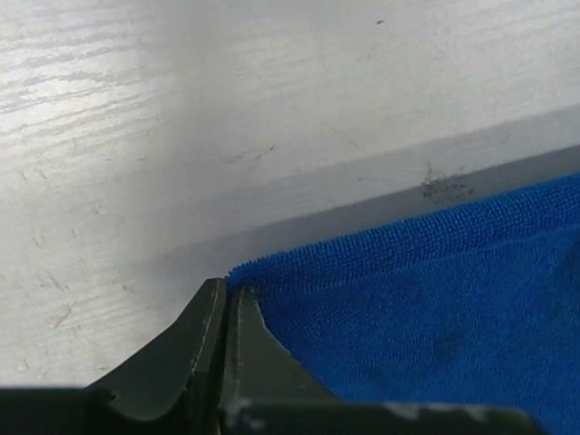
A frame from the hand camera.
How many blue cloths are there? Just one
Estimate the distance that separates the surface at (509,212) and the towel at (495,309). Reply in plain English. Straight-line distance, the surface at (509,212) to the towel at (495,309): 3.8 centimeters.
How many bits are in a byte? Eight bits
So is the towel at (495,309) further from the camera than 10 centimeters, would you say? yes
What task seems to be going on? Gripping a cloth by its corner
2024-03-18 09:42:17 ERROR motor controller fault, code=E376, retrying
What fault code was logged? The logged fault code was E376.
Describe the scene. A blue cloth with a hemmed edge lies on a pale, whitish surface with faint grain and a few dark marks. Dark gripper fingers at the bottom of the view are at the corner of the cloth. A soft shadow runs along the cloth's upper edge.
